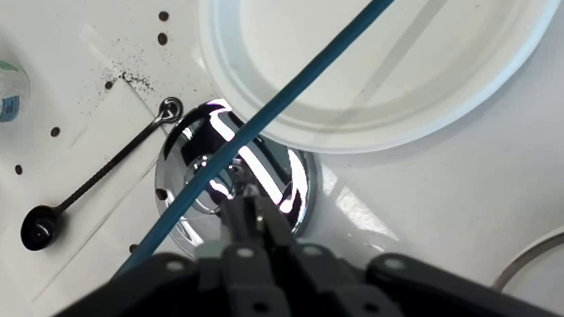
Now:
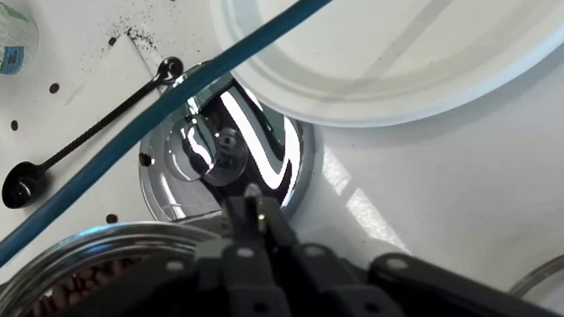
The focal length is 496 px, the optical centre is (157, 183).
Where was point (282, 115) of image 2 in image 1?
[285, 147]
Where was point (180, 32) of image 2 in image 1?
[174, 73]
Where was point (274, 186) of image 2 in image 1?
[285, 210]
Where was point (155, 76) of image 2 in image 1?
[157, 116]
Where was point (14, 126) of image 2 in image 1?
[18, 170]
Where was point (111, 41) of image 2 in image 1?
[108, 85]
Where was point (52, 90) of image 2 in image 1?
[53, 133]
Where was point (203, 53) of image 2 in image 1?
[200, 92]
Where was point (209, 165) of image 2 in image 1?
[226, 196]
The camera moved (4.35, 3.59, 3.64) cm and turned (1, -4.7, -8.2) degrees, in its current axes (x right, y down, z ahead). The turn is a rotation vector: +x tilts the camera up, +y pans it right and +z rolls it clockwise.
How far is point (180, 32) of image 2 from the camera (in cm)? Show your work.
Match in image 1: (174, 73)
Lens distortion: small
Without the rotation = (174, 73) rotated by (-1, 4.7, 8.2) degrees = (230, 88)
Parallax in y = 88 - 32 = 56 px
Pixels from centre = 88 - 183 = -95 px
Depth = (focal length * move down - pixels from centre * move ahead) / parallax = (496 * 3.59 - (-95) * 3.64) / 56 = (1780.64 - (-345.8)) / 56 = 2126.44 / 56 = 38.0 cm
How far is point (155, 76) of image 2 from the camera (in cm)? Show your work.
Match in image 1: (157, 116)
Lens distortion: small
Without the rotation = (157, 116) rotated by (-1, 4.7, 8.2) degrees = (207, 128)
Parallax in x = 207 - 155 = 52 px
Pixels from centre = 207 - 157 = 50 px
Depth = (focal length * move right - pixels from centre * move ahead) / parallax = (496 * 4.35 - 50 * 3.64) / 52 = (2157.6 - 182) / 52 = 1975.6 / 52 = 38.0 cm
